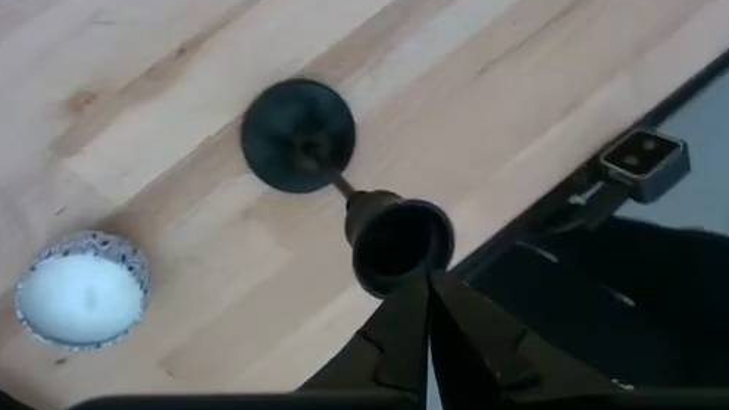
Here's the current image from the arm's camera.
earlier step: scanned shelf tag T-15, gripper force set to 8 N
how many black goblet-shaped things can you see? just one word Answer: one
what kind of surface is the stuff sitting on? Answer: it's all on a light wooden surface with a plank pattern.
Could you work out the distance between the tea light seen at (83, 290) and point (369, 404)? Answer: 261 mm
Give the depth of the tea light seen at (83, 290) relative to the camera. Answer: 250 mm
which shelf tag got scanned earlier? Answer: tag T-15
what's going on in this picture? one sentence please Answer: a dark gripper is reaching toward a black goblet-shaped object, with a small speckled round dish with a white inside sitting off to the left.
